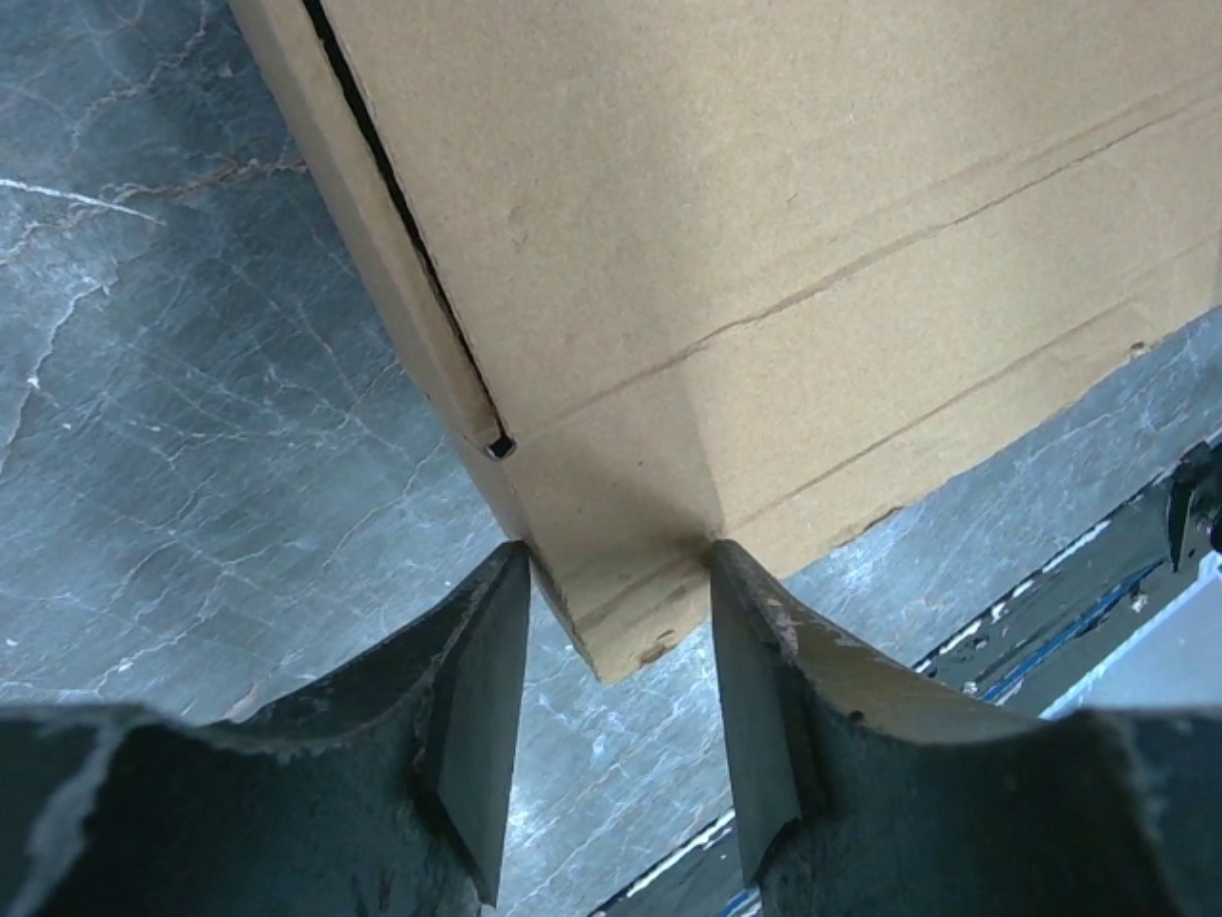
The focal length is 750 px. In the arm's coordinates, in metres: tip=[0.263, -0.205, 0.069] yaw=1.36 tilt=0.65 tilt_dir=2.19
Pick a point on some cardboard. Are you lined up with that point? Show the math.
Cardboard: at (736, 268)
Spot straight below the gripper: (610, 553)
Gap right in the picture ≈ 0.017 m
Gap up in the picture ≈ 0.057 m
Picture right, in the arm's axes = (cos(yaw), sin(yaw)) = (cos(1.36), sin(1.36)) = (0.209, 0.978)
Picture up, in the arm's axes = (-sin(yaw), cos(yaw)) = (-0.978, 0.209)
Move = gap right * picture right + gap up * picture up = 0.017 * (0.209, 0.978) + 0.057 * (-0.978, 0.209) = (-0.052, 0.029) m
Target = tip + move = (0.263, -0.205) + (-0.052, 0.029) = (0.211, -0.176) m
Distance to move = sqrt((-0.052)^2 + 0.029^2) = 0.060 m
Lined up (within 0.02 m)? 0.060 >= 0.02, so no
